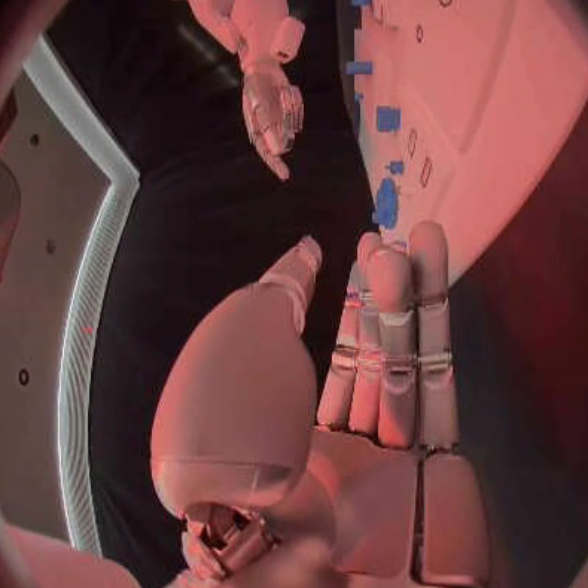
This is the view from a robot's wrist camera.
Operator: The gear at (387,203) and point (204,262): distance? (Unit: m) Tell me briefly.
Robot: From the gear at (387,203) to point (204,262) it is 0.918 metres.
Operator: Point (398,219) and point (216,267): distance? (Unit: m) Tell me briefly.
Robot: From point (398,219) to point (216,267) it is 0.852 metres.
Operator: Point (478,429) and point (486,347): distance? (Unit: m) Tell me briefly.
Robot: From point (478,429) to point (486,347) it is 0.059 metres.
Operator: Point (427,164) and point (419,218): distance? (Unit: m) Tell me briefly.
Robot: From point (427,164) to point (419,218) it is 0.052 metres.
